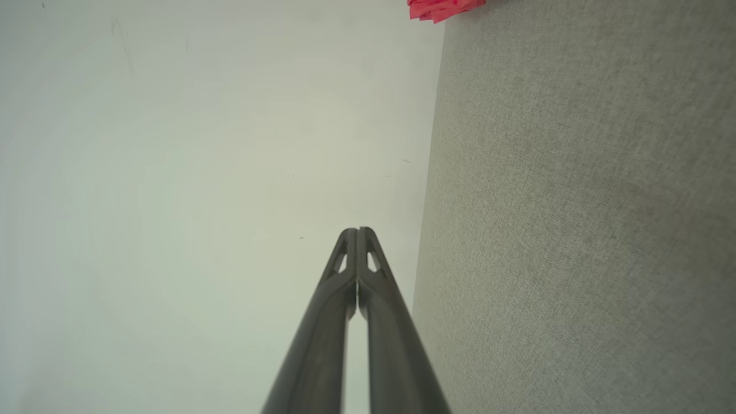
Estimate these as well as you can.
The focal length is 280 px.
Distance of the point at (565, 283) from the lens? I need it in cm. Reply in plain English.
The point at (565, 283) lies at roughly 16.0cm from the camera.
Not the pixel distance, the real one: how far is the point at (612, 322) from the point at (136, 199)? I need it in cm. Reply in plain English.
Measured point to point, the point at (612, 322) and the point at (136, 199) are 69.9cm apart.
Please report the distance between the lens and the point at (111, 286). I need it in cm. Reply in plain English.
The z-distance from the camera to the point at (111, 286) is 58.7cm.
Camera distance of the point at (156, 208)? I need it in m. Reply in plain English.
From the lens, the point at (156, 208) is about 0.542m away.
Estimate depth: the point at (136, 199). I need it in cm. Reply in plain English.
The z-distance from the camera to the point at (136, 199) is 53.2cm.
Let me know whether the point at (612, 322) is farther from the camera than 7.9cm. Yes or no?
Yes
